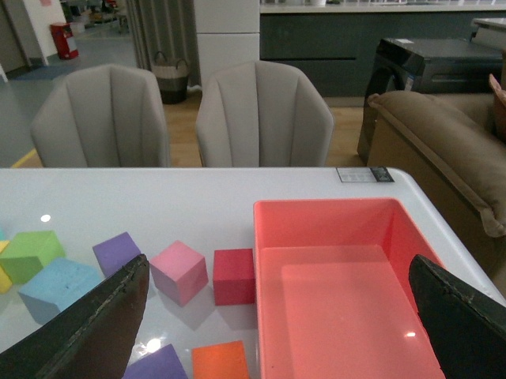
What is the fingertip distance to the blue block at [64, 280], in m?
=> 0.433
